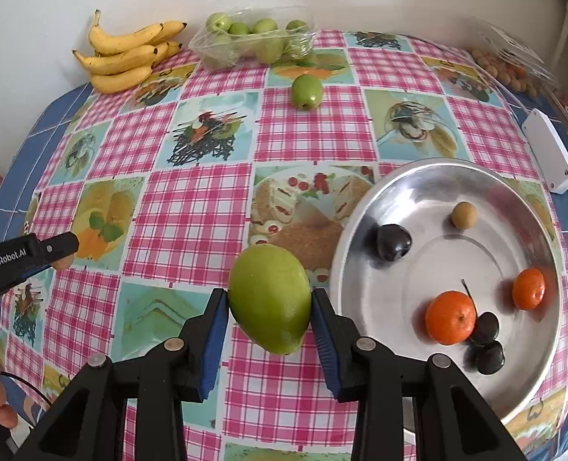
the steel tray located at <356, 234> to pixel <277, 280> straight line (millimeters) = 93
line length pixel <304, 356> to pixel <449, 320> (millimeters) = 108
the large green mango z-depth (millimeters) = 105
